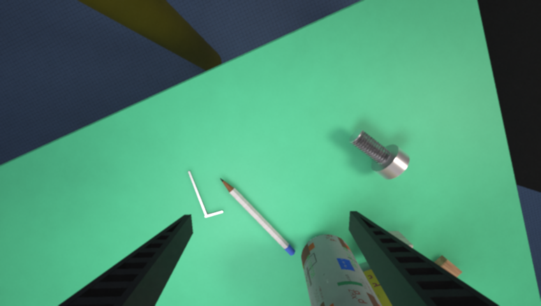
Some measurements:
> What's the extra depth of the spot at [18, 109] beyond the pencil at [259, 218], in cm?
72.2 cm
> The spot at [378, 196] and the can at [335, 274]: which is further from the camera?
The spot at [378, 196]
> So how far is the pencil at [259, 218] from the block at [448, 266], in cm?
25.9 cm
